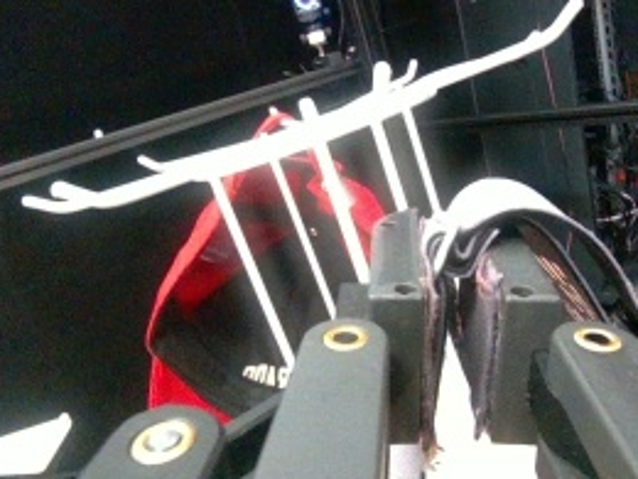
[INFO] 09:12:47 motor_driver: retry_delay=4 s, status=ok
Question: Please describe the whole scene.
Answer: Dark grey gripper parts with brass-coloured rings fill the lower part of the view, with a strip of bent material between the fingers. Beyond them is a white rack with long prongs, and behind it something red and black. The background is mostly dark, with a black bar running across it.

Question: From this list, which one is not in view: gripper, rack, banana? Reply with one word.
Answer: Banana

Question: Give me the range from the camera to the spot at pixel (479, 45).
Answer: 60.3 inches

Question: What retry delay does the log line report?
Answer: 4 s

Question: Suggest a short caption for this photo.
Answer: Gripper reaching toward a white rack

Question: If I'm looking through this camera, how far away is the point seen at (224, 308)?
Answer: 16.6 inches

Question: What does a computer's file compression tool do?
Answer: Makes files take up less space

